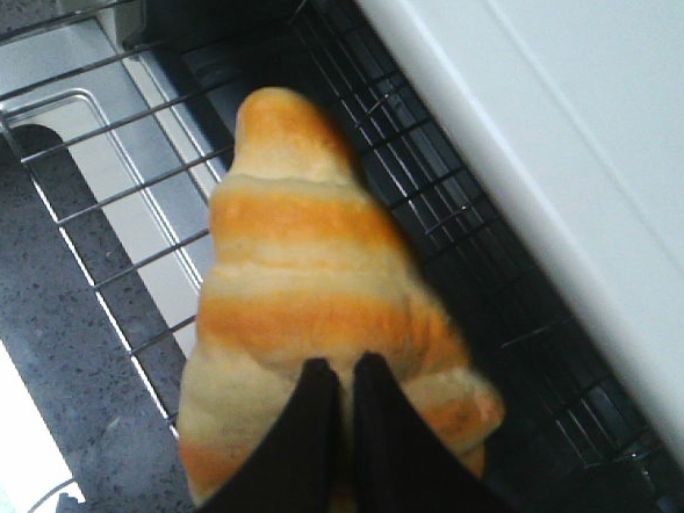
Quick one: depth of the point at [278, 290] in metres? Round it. 0.12 m
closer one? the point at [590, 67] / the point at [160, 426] the point at [590, 67]
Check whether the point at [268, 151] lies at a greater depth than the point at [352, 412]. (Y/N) Y
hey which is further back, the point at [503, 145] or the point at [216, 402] the point at [216, 402]
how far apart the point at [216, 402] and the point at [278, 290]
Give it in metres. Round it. 0.03 m
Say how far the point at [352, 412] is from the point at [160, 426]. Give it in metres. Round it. 0.15 m
